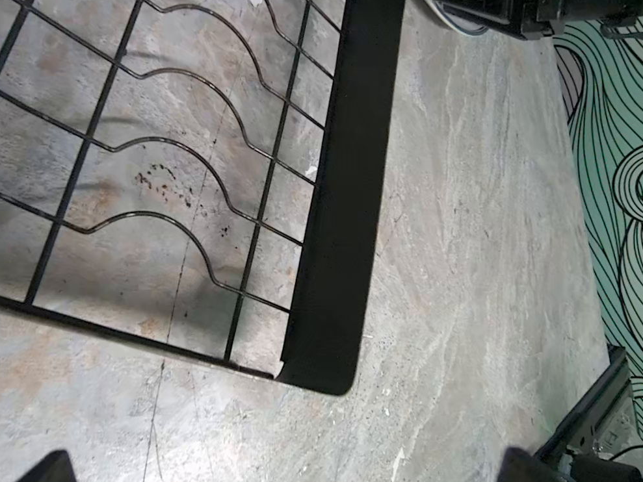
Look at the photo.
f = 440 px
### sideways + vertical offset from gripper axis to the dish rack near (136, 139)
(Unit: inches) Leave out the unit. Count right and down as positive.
-2.5, -1.1

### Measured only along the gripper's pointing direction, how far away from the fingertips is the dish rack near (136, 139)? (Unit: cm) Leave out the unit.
12.7

